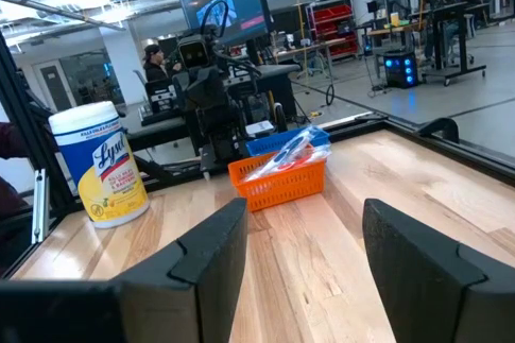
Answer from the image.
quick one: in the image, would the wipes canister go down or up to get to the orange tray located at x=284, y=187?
down
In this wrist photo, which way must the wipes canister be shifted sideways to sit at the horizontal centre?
right
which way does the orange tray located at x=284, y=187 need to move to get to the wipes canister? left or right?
left
